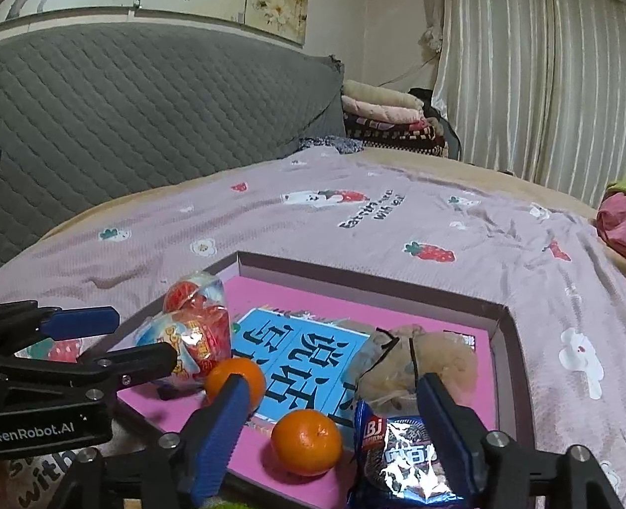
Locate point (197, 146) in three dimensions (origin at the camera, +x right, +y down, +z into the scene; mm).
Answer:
(-375, -359, 906)

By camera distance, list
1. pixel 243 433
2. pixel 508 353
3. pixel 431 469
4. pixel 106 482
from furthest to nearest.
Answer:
1. pixel 508 353
2. pixel 243 433
3. pixel 431 469
4. pixel 106 482

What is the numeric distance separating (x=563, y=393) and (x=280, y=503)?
23.2cm

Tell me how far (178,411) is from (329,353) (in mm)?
124

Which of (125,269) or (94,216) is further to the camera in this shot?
(94,216)

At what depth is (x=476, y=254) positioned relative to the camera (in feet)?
1.396

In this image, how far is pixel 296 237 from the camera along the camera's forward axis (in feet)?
1.496

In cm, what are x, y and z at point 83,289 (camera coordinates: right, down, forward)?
(-30.4, 3.2, 31.9)

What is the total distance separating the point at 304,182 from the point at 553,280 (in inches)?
22.23

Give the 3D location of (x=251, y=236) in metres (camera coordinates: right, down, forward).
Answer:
(-0.090, -0.027, 0.447)

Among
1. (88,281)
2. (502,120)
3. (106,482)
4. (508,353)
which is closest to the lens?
(106,482)

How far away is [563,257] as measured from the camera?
1.364ft

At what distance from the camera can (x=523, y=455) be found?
51 mm

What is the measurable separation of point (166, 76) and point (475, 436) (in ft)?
3.394

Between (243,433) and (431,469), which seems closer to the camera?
(431,469)

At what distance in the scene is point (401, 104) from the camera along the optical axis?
168.0 cm

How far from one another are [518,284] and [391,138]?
164.2 cm

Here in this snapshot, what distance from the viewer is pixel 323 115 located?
1.576 meters

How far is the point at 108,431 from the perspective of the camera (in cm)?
8.3

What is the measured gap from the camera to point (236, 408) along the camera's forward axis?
9.4cm

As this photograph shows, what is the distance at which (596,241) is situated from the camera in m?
0.488

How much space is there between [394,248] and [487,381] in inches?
10.19
